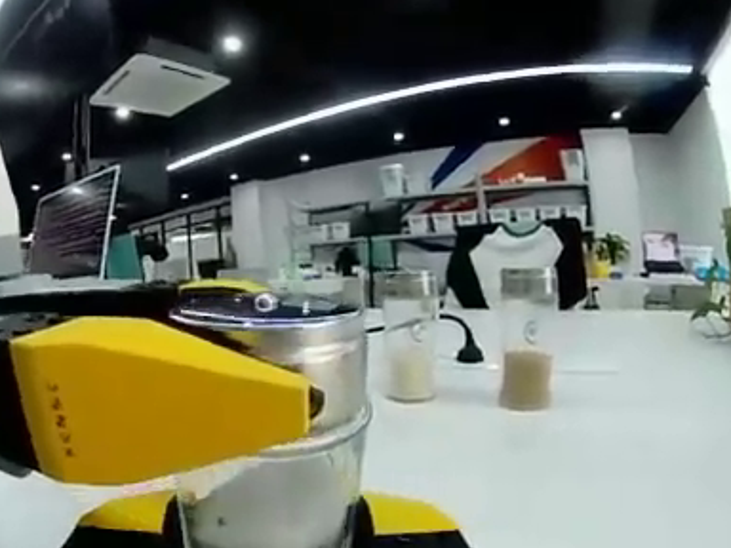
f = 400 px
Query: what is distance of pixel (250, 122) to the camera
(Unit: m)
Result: 4.711 metres.
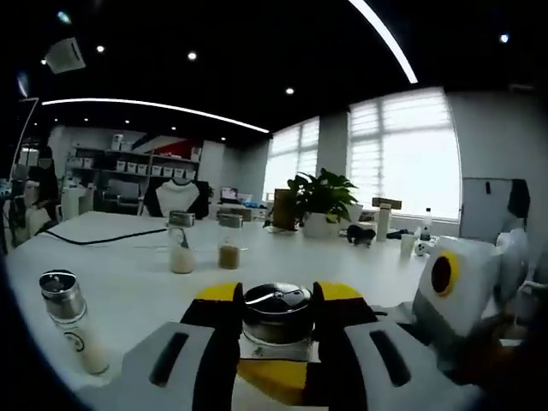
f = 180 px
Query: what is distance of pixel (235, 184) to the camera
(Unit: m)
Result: 5.406 metres.
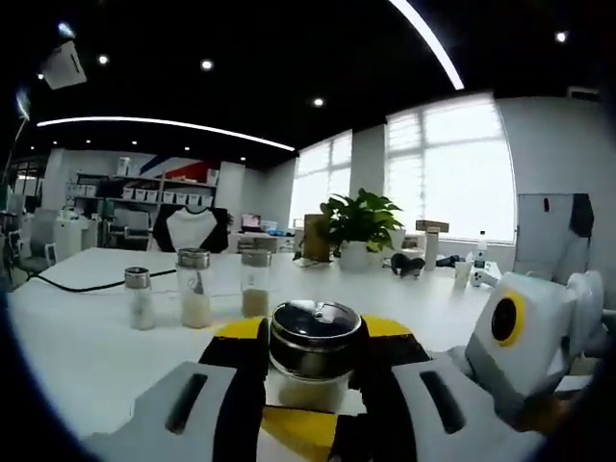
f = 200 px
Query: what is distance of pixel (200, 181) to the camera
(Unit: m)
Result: 4.425 metres.
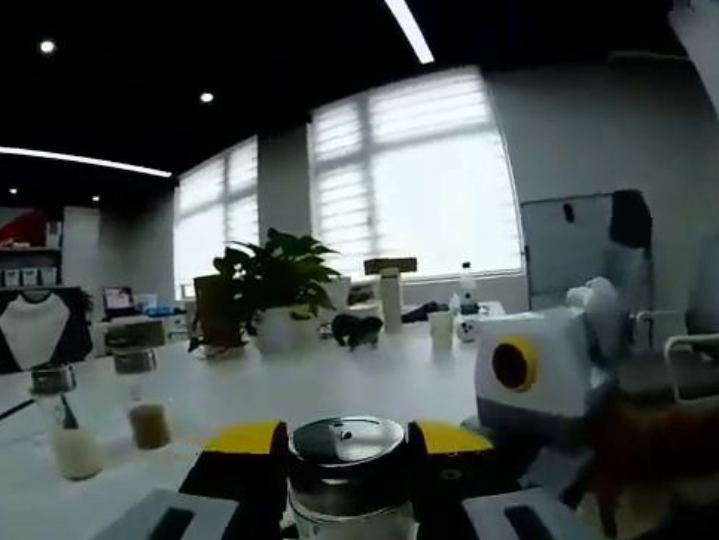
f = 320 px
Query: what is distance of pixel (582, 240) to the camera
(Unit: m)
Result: 1.586 metres.
